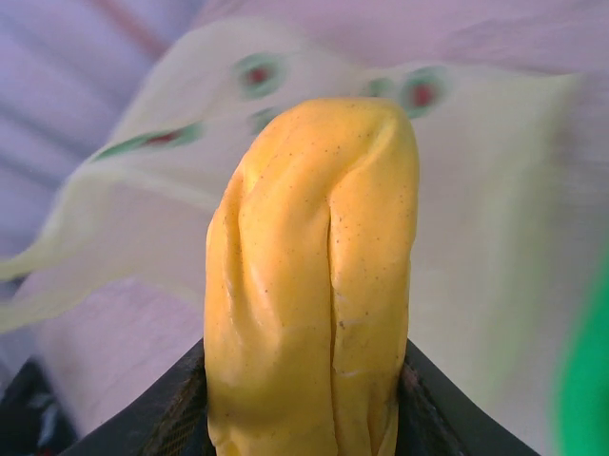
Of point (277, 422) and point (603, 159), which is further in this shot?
point (603, 159)

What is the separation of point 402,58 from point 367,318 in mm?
379

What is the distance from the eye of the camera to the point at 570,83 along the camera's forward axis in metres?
0.298

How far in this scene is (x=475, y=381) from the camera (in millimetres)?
259

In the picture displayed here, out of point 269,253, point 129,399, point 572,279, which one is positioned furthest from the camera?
point 129,399

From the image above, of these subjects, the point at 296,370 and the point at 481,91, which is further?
the point at 481,91

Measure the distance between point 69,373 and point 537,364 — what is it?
510 mm

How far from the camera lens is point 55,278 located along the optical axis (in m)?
0.559

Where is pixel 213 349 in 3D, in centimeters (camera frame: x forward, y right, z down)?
(7.7, -1.8, 2.5)

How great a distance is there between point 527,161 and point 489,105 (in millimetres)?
64

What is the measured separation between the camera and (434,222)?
312 mm

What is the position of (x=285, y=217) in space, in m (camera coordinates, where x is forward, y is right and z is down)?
(0.073, -0.003, -0.002)

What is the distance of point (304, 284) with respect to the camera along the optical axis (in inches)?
2.88

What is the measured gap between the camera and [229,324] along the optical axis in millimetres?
76

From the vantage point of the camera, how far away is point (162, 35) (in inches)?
26.53

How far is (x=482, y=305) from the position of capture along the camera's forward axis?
10.74 inches

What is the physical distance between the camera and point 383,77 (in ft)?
1.278

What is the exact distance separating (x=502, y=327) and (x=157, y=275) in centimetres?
37.0

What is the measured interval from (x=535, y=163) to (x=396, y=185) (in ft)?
0.893

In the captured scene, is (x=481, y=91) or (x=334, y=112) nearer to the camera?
(x=334, y=112)

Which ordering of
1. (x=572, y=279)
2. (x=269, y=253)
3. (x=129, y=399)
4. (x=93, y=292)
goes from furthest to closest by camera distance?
(x=93, y=292), (x=129, y=399), (x=572, y=279), (x=269, y=253)

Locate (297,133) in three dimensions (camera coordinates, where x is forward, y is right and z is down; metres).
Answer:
(0.074, -0.001, -0.018)

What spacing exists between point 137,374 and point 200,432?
39.4cm
